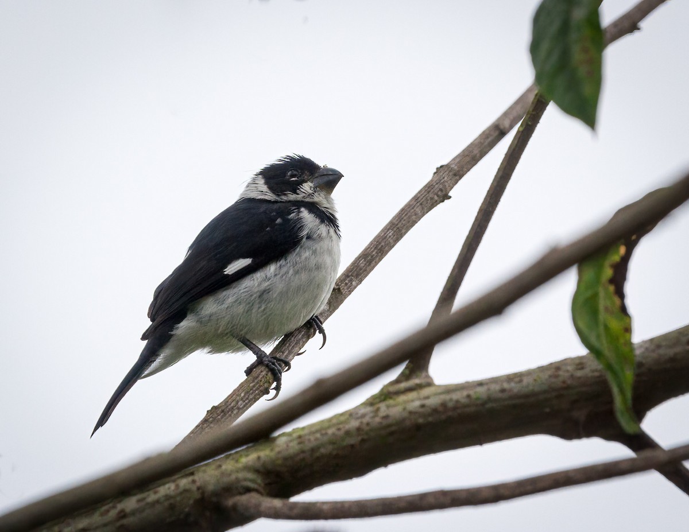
(1) Where along the depth axis is the spot at pixel <517, 394>, counting from the camera? Roughly is fine. Spell it out.
Solution: one hundred sixty-two millimetres
(2) The tree branch seen at <369, 261> is how far from the camera? Roughly is fine. Spell it out.
Solution: two hundred sixty-three millimetres
(3) Guess how far the black and white bird seen at <248, 275> is from the lens. Roughly is fine. Spell it out.
Solution: two hundred ninety-nine millimetres
(4) Camera distance of the spot at pixel <147, 361>? Roughly is fine. Spell it out.
Solution: two hundred ninety-four millimetres
(5) Find the distance between the spot at pixel <225, 247> and the camera. Roughly is fine. Spell it out.
Solution: three hundred three millimetres
